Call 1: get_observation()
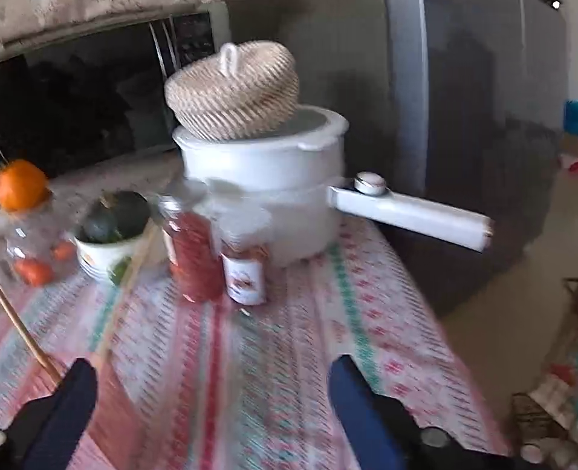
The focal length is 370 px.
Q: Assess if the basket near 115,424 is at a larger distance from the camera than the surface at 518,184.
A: no
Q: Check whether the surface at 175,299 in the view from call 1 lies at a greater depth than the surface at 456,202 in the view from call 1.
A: no
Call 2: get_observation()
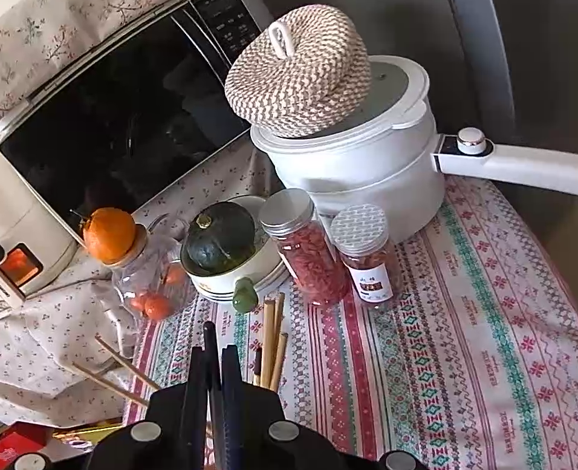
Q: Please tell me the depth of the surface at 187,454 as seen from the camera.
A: 2.7 in
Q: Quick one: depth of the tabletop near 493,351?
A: 13.2 in
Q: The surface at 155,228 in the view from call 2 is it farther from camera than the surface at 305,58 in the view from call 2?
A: yes
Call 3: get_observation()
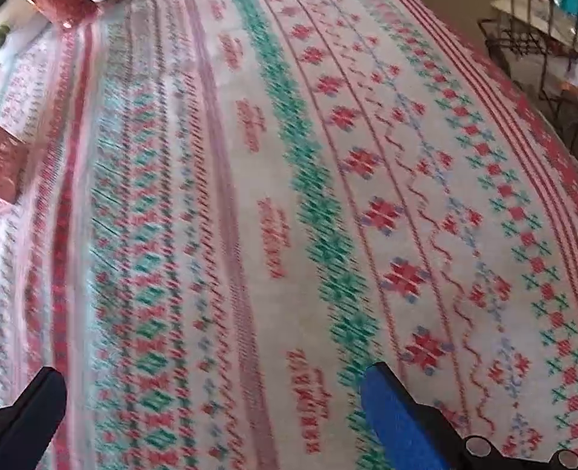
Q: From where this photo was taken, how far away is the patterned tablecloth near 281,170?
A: 7.1 in
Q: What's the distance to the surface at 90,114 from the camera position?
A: 10.1 in
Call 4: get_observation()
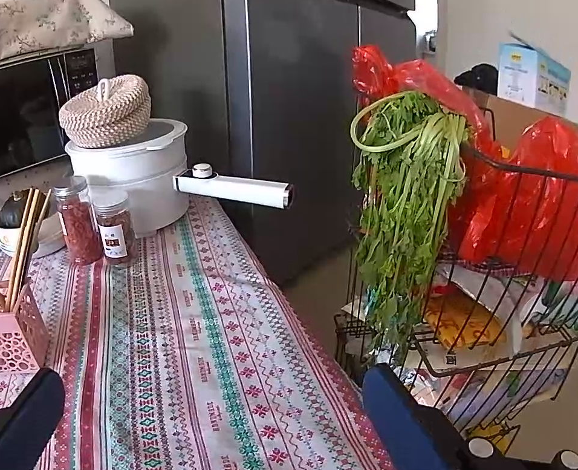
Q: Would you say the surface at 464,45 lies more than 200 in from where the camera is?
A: no
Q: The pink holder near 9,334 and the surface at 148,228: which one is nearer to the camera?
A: the pink holder near 9,334
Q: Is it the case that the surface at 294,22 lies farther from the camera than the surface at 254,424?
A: yes
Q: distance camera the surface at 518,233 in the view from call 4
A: 10.8 in
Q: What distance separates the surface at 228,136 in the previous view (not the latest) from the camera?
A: 7.9 in
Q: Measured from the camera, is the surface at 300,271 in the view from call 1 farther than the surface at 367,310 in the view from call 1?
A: yes
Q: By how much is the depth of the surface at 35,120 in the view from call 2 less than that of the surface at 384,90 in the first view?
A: 5.0 in
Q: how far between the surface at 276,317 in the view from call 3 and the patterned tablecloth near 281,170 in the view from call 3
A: 2.8 in
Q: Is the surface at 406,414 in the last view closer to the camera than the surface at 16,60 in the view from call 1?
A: yes
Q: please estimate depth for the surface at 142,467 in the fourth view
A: 11.0 in
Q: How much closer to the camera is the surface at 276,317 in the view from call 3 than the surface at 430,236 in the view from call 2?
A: 12.7 in
